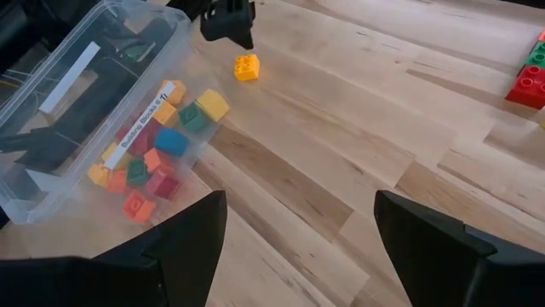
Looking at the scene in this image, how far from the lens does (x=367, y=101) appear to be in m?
0.34

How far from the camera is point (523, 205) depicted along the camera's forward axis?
0.25 m

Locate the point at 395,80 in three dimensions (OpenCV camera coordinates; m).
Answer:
(0.147, -0.091, 0.344)

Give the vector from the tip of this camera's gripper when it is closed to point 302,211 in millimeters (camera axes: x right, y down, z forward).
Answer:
(18, 47, 207)

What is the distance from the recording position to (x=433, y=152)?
296mm

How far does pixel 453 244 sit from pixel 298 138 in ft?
0.97

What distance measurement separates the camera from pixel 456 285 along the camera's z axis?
0.07m

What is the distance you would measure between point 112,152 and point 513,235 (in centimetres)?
39.4

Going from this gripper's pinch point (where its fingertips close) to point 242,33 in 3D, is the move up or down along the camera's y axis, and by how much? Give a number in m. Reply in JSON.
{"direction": "up", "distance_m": 0.148}

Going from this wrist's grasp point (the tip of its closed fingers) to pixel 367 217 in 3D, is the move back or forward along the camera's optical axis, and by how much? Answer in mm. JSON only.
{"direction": "forward", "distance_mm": 182}

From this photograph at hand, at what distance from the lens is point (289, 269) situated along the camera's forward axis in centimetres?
29.6

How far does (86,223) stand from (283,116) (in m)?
0.34

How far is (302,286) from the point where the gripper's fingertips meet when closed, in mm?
212

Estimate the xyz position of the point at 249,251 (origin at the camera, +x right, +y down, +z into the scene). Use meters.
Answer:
(-0.033, 0.113, 0.318)

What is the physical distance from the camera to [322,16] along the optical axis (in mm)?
429

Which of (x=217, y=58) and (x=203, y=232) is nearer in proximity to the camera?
(x=203, y=232)

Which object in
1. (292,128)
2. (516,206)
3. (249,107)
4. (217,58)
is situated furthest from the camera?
(217,58)

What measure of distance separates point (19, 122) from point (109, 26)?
17.3 cm

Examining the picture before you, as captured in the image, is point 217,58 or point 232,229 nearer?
point 232,229

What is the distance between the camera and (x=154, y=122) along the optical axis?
31.8cm

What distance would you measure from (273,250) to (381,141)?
0.17 metres

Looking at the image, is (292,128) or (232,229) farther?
(292,128)

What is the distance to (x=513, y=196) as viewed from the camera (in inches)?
10.09

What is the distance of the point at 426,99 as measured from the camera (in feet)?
1.06

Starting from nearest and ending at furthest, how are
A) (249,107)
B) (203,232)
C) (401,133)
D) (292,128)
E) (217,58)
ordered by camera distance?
(203,232), (401,133), (292,128), (249,107), (217,58)

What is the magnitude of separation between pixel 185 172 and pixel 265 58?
212 millimetres

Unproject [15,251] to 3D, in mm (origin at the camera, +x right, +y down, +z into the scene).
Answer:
(-422, 158, 442)
